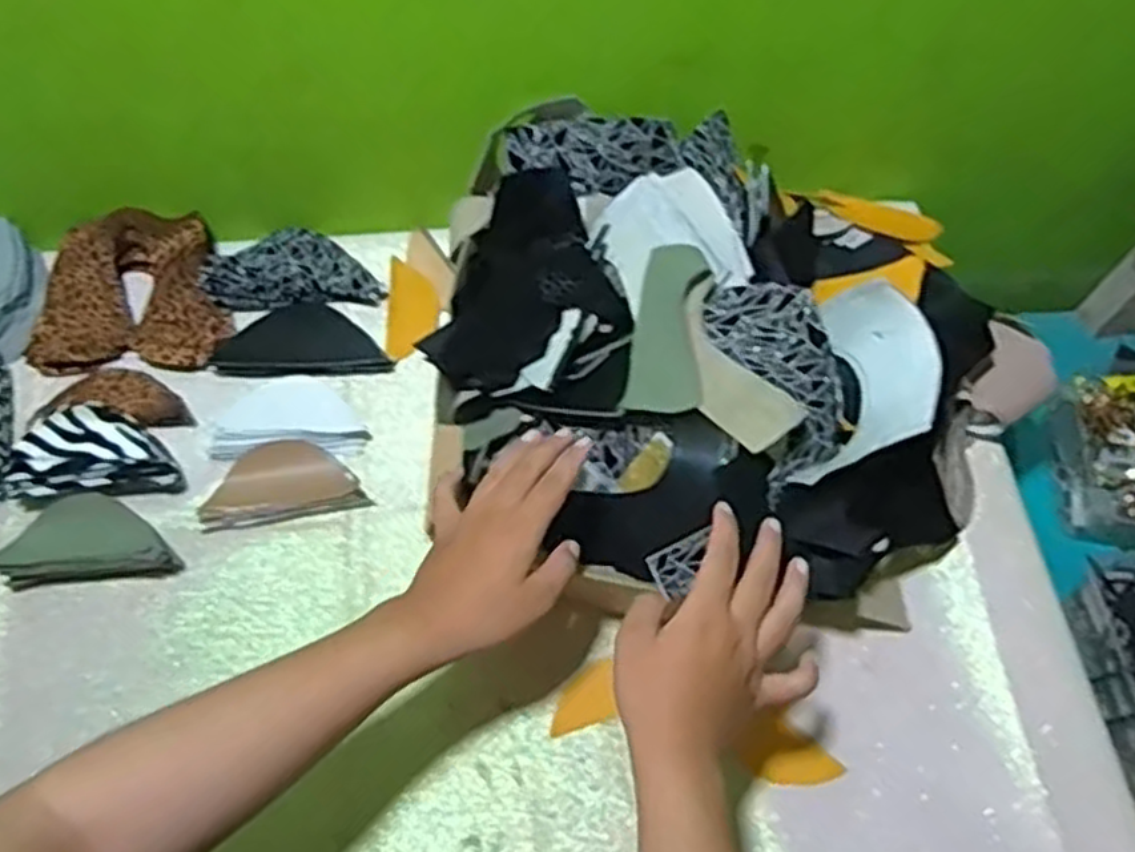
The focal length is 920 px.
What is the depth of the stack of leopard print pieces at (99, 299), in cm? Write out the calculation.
Edges: (32, 331), (234, 331)
Physical span ≈ 17.2 cm
Apparent span = 234 - 32 = 202 px
Depth = focal length × physical span / apparent span = 920 × 17.2 / 202 = 78.3 cm
